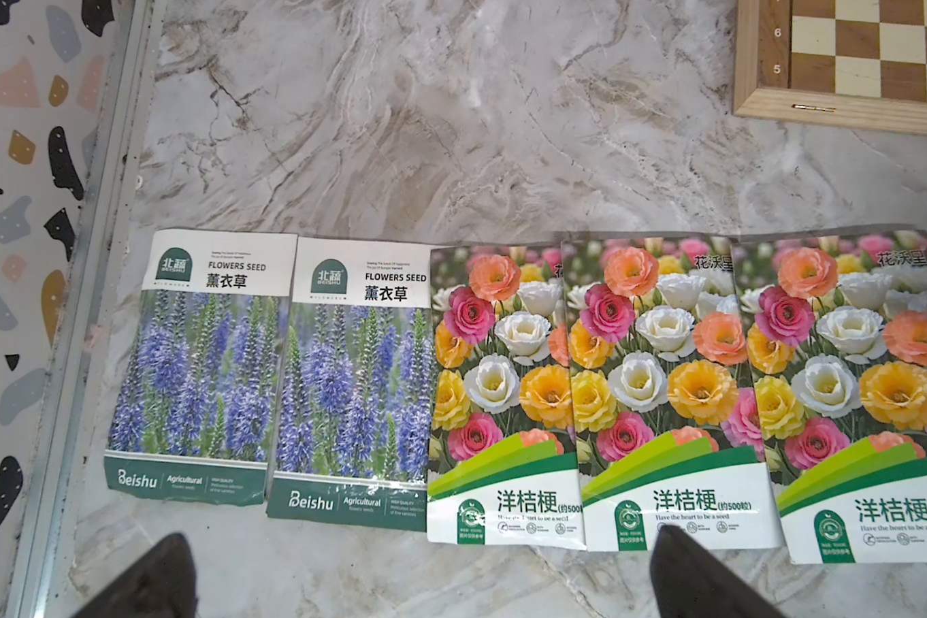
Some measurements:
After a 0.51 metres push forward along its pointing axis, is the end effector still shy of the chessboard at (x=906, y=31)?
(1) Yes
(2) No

2

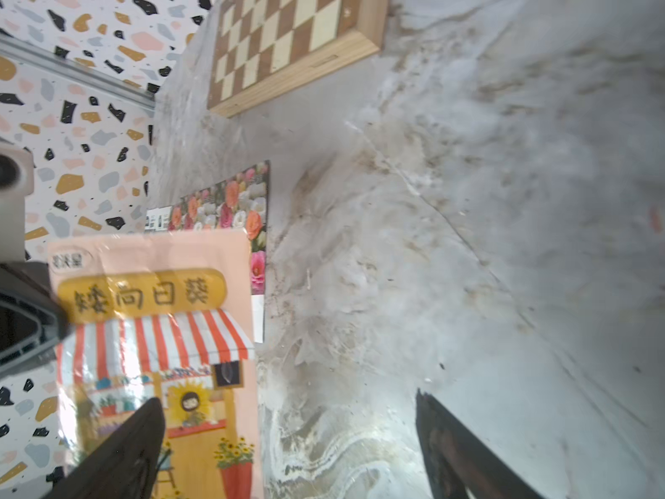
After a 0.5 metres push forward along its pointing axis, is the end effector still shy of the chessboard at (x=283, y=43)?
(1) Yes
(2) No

2

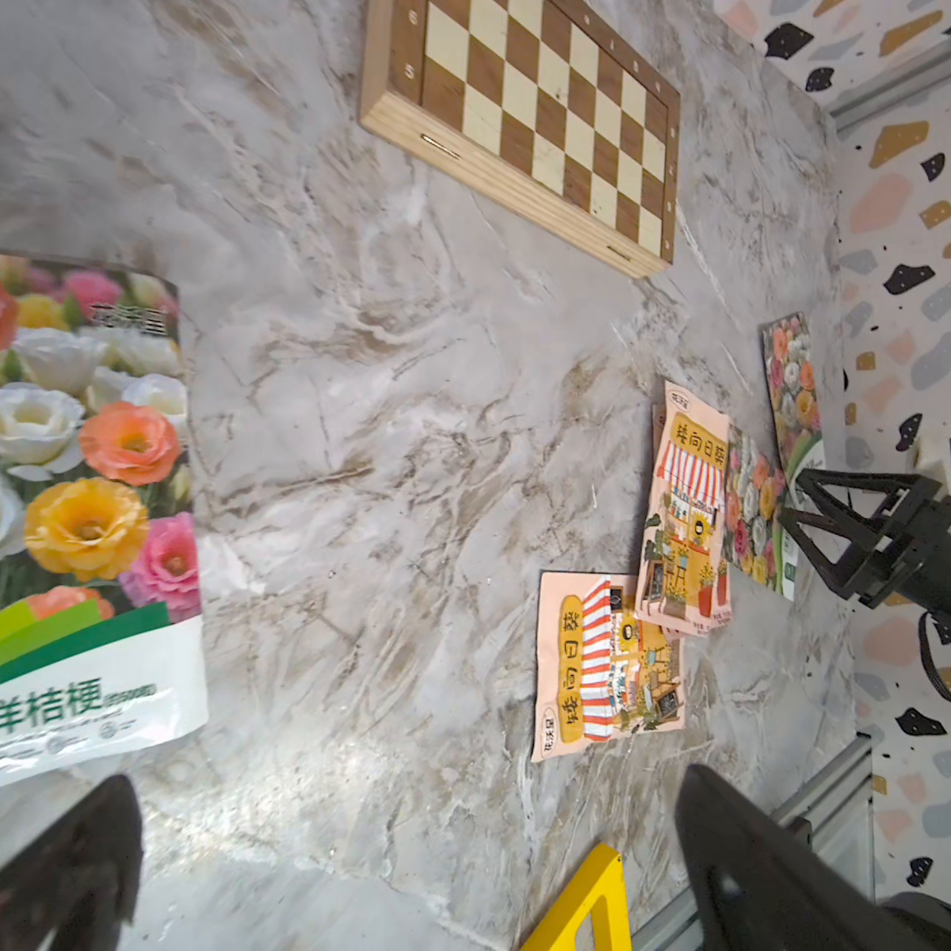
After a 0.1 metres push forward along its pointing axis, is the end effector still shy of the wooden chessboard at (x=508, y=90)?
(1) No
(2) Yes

2

